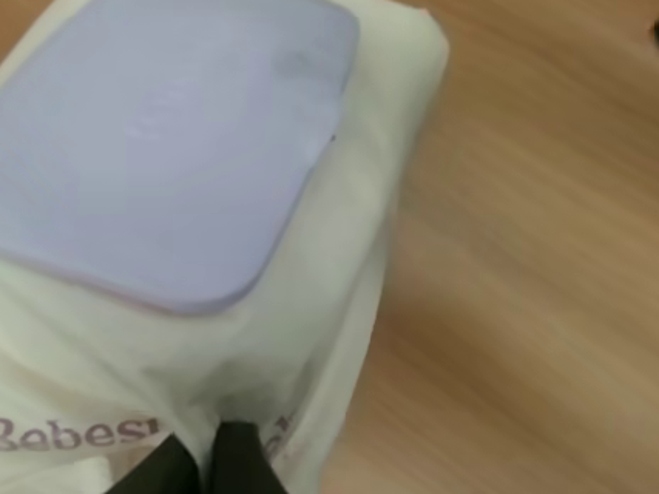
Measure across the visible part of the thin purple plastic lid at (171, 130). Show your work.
Physical size ≈ 7.7 cm
Opposite edges: (16, 71), (305, 182)
Apparent size = √((305 − 16)² + (182 − 71)²) = 310 px
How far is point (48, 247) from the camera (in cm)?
11.2
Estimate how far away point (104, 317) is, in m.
0.111
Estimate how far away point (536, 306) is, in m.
0.225
